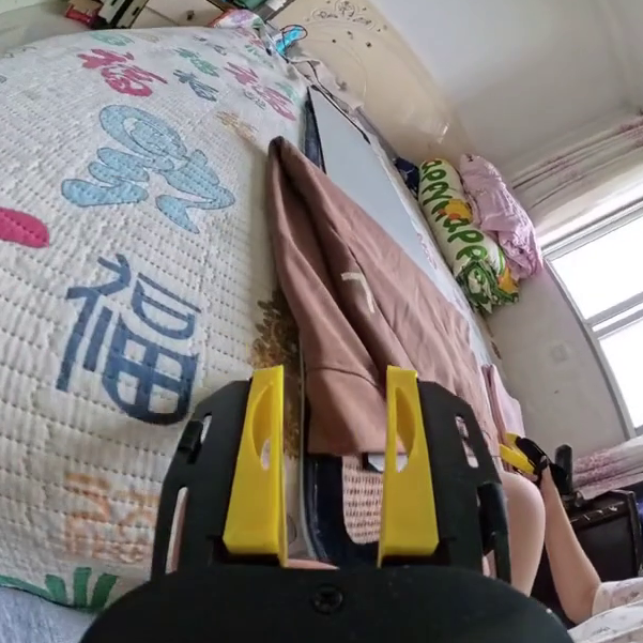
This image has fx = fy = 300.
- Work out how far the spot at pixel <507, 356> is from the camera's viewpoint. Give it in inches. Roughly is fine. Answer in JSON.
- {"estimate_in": 89}
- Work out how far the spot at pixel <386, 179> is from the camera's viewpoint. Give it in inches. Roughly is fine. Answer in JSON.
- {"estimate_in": 61}
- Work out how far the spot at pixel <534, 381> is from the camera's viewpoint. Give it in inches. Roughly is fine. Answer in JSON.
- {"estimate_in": 80}
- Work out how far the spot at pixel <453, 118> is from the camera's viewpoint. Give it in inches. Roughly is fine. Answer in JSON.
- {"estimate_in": 103}
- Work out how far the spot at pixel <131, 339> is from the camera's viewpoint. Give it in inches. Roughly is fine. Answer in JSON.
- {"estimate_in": 8}
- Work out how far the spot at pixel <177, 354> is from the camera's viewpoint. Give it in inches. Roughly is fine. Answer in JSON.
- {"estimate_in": 9}
